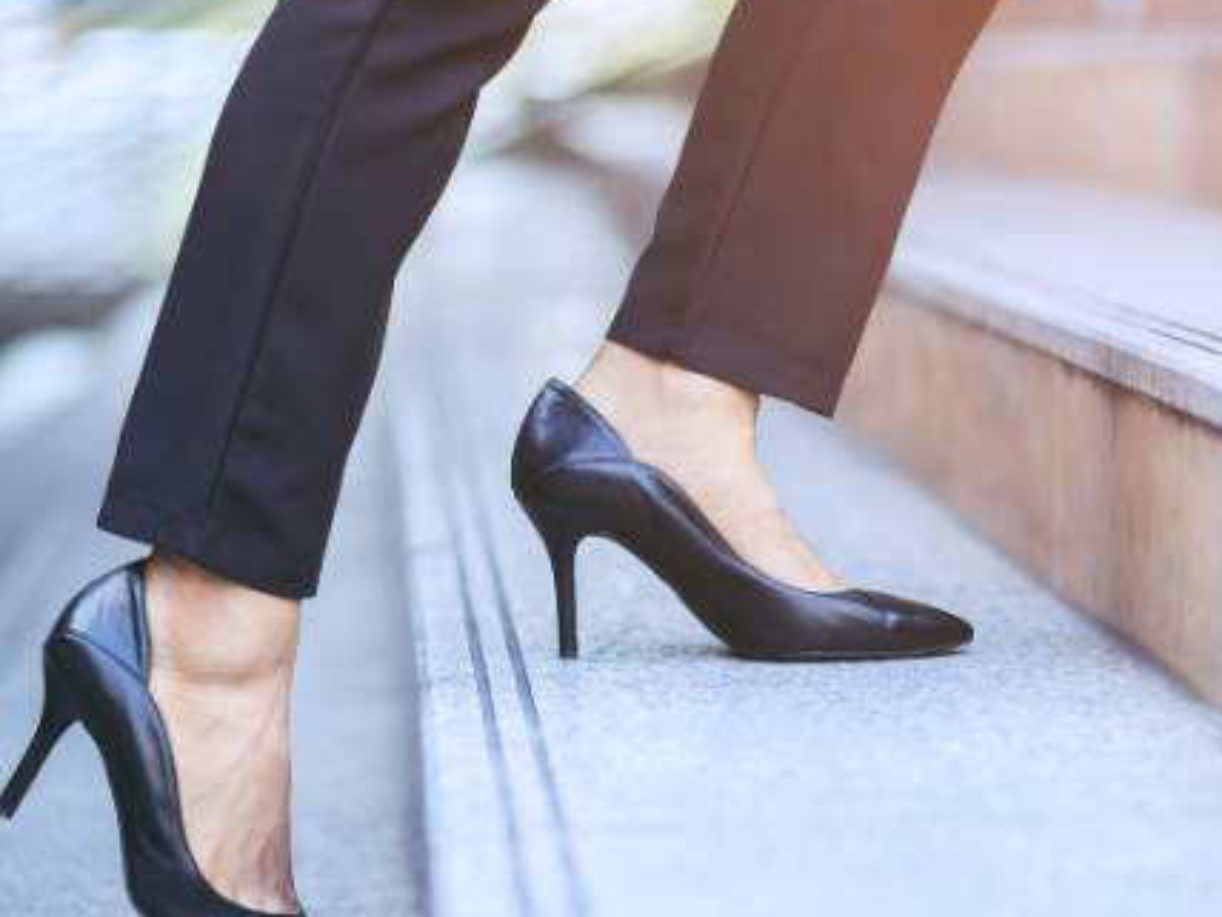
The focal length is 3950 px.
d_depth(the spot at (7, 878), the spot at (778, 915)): 1.7 feet
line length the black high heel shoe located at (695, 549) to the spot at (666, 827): 0.9 feet
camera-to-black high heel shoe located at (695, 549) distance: 6.2 feet
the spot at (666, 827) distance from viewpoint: 5.4 feet
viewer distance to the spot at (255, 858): 5.6 feet
